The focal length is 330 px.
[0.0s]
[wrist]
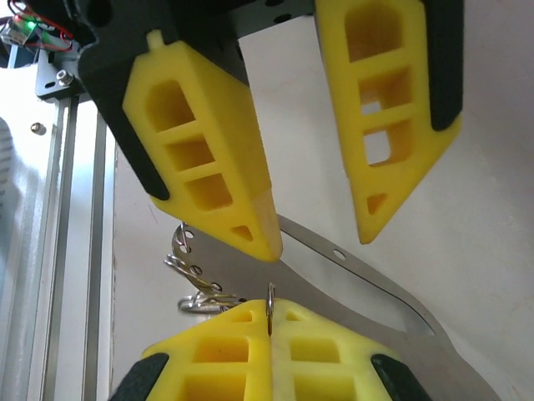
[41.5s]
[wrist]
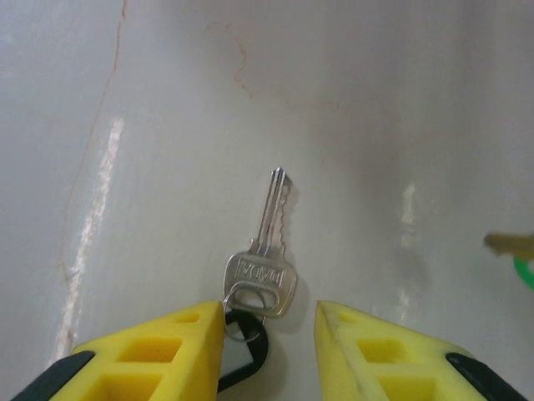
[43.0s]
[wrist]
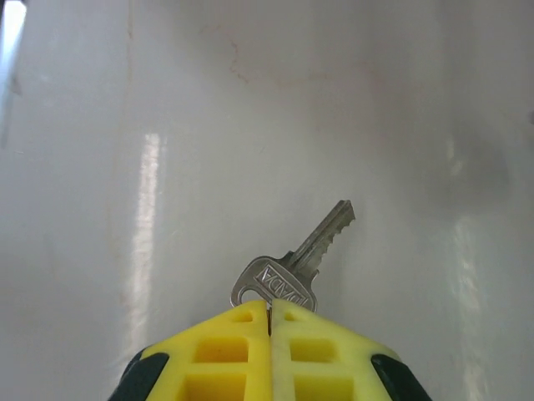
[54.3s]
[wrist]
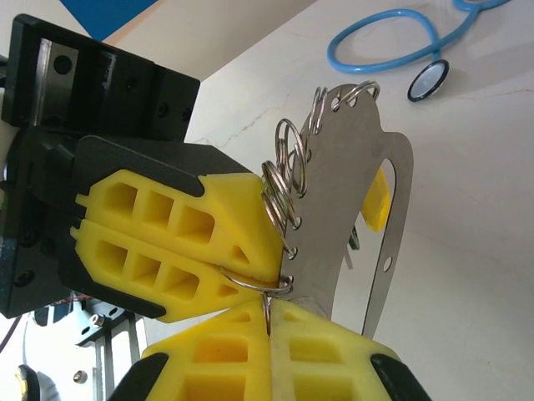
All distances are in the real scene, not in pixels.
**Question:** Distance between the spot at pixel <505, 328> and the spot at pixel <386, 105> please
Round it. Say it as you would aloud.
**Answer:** twenty-three centimetres

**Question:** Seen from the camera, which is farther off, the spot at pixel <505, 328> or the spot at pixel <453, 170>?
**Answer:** the spot at pixel <453, 170>

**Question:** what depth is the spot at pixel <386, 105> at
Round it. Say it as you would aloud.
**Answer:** thirty-five centimetres

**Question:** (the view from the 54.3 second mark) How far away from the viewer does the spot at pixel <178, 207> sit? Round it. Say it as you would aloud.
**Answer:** ten centimetres

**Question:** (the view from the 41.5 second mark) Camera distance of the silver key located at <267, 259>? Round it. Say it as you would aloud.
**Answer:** twelve centimetres

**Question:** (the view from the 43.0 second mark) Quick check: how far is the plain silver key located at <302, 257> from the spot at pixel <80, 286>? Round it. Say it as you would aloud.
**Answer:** nine centimetres

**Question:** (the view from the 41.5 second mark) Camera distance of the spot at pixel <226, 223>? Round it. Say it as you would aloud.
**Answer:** twelve centimetres

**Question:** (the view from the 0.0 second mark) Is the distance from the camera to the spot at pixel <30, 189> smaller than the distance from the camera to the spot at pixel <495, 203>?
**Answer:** no

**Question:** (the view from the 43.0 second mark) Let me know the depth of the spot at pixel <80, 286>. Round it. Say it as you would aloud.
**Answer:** thirteen centimetres

